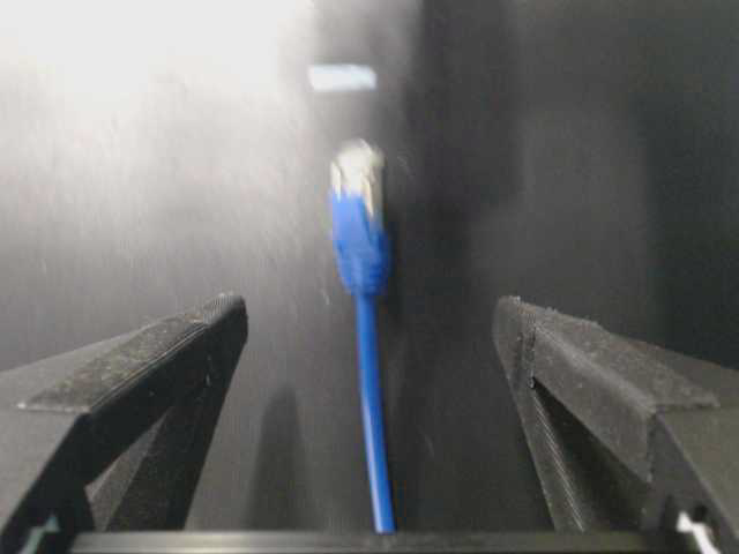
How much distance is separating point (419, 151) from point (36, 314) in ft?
0.350

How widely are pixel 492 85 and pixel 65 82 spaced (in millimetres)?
117

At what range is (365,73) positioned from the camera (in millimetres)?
203

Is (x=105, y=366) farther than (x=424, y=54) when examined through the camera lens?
No

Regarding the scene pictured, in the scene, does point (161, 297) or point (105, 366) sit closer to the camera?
point (105, 366)

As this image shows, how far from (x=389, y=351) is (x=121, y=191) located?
0.082m

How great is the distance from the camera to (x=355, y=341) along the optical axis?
0.607ft

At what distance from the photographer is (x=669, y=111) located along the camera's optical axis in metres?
0.197

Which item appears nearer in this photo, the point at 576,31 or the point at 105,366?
the point at 105,366

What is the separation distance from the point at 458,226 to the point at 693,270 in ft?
0.194

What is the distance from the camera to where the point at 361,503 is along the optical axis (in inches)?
6.90

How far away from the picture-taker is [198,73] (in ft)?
0.674

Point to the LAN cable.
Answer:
(360,247)

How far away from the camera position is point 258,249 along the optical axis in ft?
0.630

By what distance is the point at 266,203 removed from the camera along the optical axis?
0.640 feet

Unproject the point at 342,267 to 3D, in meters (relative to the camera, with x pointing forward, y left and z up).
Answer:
(0.173, 0.005, 0.005)

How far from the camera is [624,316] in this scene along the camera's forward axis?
184 millimetres

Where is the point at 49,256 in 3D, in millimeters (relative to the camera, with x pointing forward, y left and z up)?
(194, 82, 8)
